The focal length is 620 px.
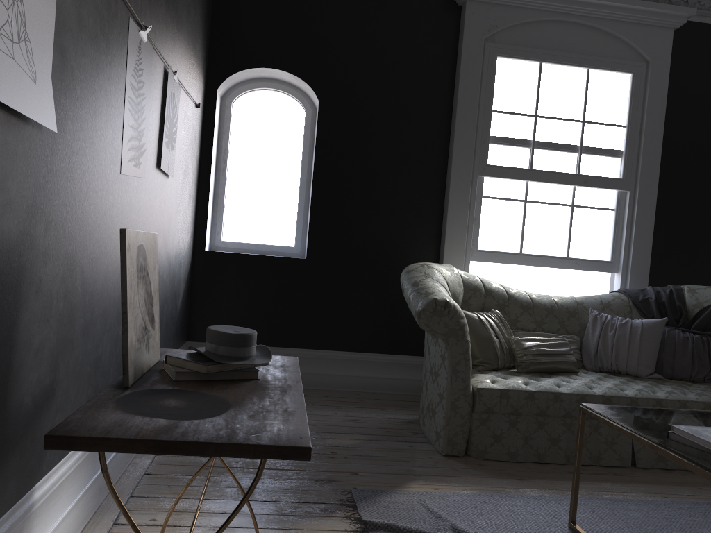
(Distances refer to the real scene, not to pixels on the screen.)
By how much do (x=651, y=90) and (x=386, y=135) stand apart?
2.32m

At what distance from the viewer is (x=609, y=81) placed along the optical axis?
5296 millimetres

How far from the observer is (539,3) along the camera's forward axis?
5083 millimetres

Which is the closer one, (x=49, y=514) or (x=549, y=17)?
(x=49, y=514)

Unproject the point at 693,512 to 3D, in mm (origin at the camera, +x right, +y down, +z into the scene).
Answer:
(1678, 1161, 3058)

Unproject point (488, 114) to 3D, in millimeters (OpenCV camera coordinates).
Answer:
(1113, -1373, 5154)

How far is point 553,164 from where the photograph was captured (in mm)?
5266

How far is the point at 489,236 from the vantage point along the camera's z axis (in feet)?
17.3

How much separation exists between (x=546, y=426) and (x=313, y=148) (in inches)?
120

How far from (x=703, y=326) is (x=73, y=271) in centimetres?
428

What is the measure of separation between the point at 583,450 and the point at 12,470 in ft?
10.1

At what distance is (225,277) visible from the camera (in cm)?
506

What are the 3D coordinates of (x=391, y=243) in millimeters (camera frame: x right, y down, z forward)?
(309, -296, 5217)

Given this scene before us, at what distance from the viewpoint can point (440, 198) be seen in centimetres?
525

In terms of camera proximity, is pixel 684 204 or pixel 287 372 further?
pixel 684 204

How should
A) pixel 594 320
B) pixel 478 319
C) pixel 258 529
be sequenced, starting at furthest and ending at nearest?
pixel 594 320 > pixel 478 319 > pixel 258 529

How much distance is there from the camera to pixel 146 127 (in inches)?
120

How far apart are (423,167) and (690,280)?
2.65 metres

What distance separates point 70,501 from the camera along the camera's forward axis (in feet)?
7.40

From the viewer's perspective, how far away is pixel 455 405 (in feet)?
11.9

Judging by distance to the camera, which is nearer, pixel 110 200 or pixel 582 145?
pixel 110 200

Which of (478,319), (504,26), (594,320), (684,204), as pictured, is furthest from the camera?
(684,204)

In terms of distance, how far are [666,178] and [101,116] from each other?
16.1ft
